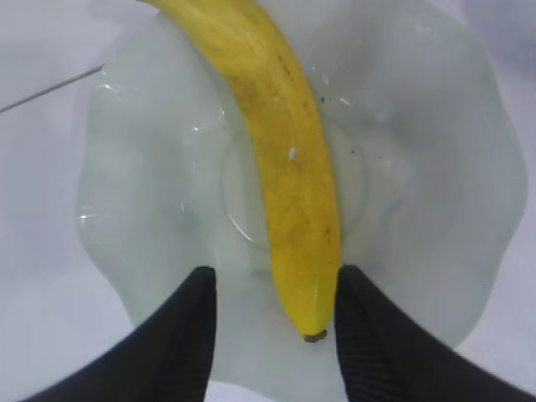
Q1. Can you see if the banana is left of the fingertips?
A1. Yes

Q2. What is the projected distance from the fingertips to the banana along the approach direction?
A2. 11.2 cm forward.

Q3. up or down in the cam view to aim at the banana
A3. It's up.

